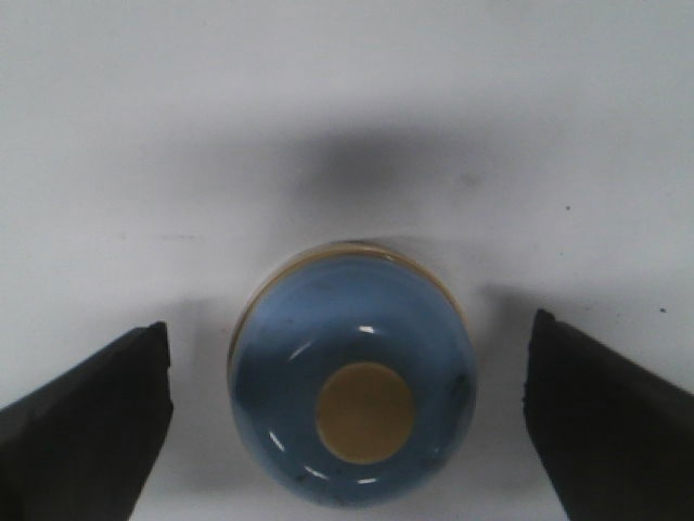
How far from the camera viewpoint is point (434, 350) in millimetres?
117

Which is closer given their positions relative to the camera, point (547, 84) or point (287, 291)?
point (287, 291)

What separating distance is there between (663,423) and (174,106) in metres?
0.133

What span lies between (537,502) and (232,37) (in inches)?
6.21

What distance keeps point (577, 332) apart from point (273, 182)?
0.284ft

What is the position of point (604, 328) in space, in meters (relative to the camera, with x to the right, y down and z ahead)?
(0.074, 0.027, 0.155)

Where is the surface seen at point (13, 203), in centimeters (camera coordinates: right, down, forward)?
(-9.1, -0.9, 14.5)

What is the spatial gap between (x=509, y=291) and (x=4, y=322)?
0.140 m

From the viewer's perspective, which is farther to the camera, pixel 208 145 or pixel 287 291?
pixel 208 145

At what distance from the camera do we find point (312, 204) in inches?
5.92

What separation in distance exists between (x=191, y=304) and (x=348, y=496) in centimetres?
6.5

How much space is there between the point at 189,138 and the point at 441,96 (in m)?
0.072

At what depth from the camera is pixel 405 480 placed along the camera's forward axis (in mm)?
118

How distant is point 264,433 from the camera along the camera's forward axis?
11.5cm

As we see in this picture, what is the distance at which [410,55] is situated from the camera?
0.153m

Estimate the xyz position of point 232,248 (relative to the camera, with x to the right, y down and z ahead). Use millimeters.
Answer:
(-32, 3, 149)

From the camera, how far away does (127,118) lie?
14.7 cm

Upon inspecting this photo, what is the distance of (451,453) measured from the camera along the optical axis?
0.121 metres

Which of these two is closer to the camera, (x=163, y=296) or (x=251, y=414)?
(x=251, y=414)

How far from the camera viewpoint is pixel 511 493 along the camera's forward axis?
0.154 meters

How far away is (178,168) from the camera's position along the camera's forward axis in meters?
0.148
